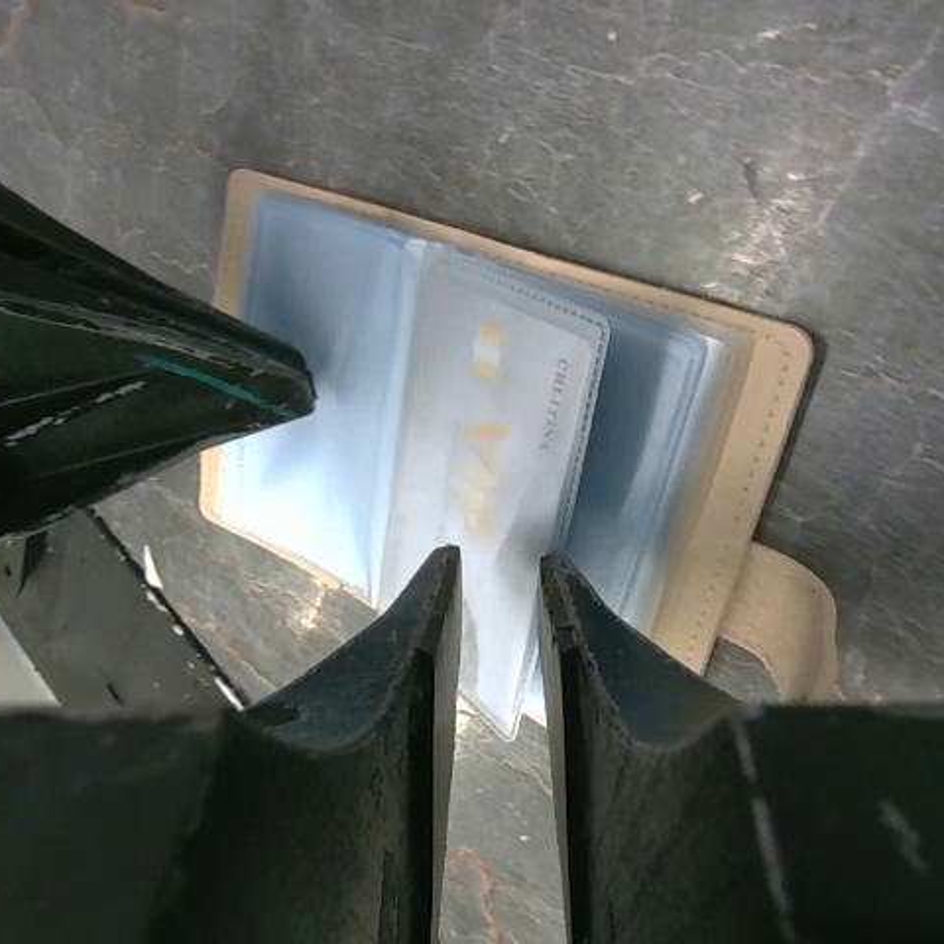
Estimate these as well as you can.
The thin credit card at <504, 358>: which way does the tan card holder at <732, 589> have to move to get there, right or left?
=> left
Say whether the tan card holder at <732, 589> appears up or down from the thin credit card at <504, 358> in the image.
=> down
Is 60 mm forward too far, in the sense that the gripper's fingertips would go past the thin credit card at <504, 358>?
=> yes
